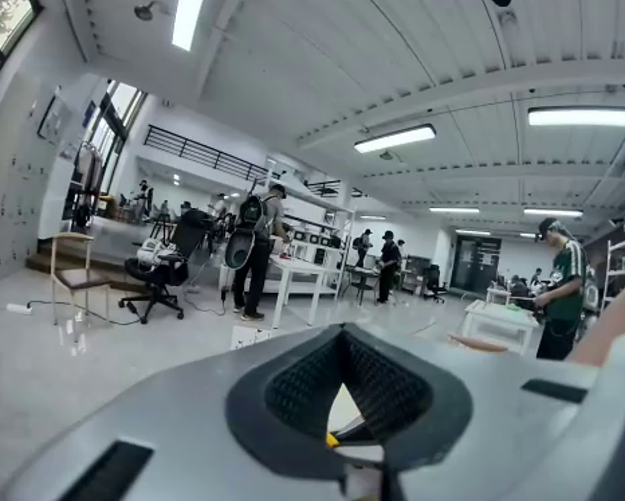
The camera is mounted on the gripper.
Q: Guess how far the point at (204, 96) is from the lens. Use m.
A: 2.50 m
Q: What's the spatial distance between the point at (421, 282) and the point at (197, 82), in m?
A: 6.48 m
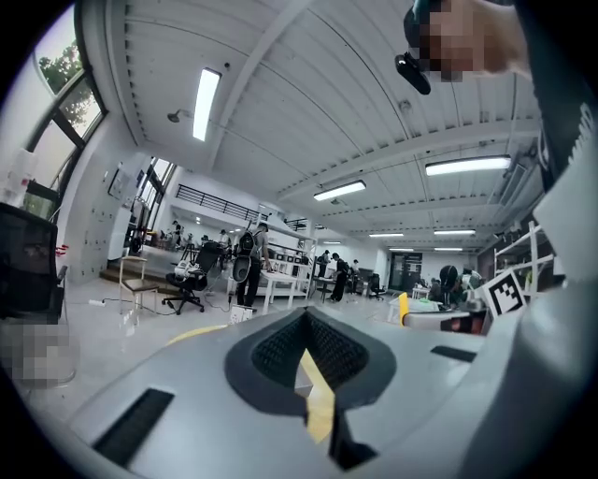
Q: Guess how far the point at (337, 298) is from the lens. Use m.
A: 4.20 m
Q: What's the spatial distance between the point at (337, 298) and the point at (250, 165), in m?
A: 4.45 m
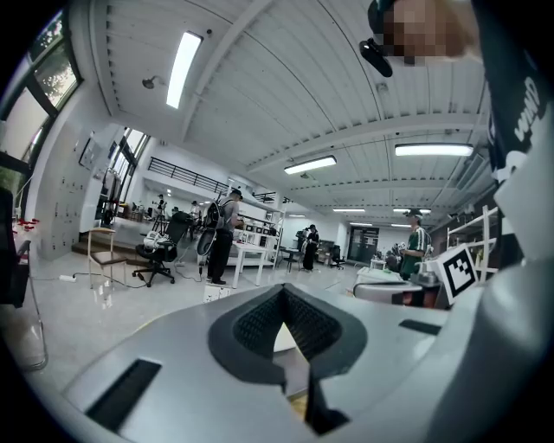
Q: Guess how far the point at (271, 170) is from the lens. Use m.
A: 3.81 m
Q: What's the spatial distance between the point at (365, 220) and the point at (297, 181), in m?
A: 3.65 m
